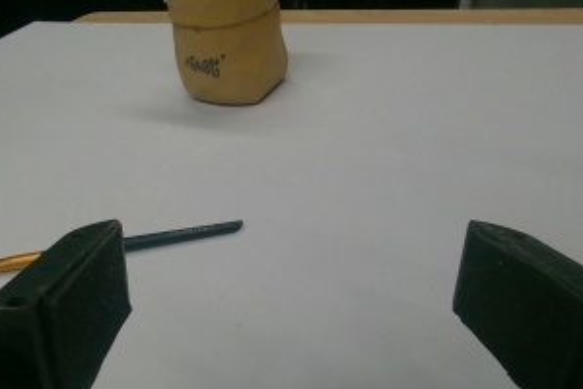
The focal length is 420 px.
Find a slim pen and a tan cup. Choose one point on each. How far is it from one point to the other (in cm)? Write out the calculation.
Slim pen: pixel (138, 244), depth ~ 22.1 cm
Tan cup: pixel (232, 51), depth ~ 28.4 cm
Offset in the image plane ~ 13.6 cm
Depth offset = 28.4 - 22.1 = 6.3 cm
Total distance = sqrt(offset in the image plane**2 + depth offset**2) = sqrt(13.6**2 + 6.3**2) = 15.0 cm
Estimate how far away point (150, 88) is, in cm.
37.4
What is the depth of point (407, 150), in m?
0.242
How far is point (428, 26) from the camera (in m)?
0.363
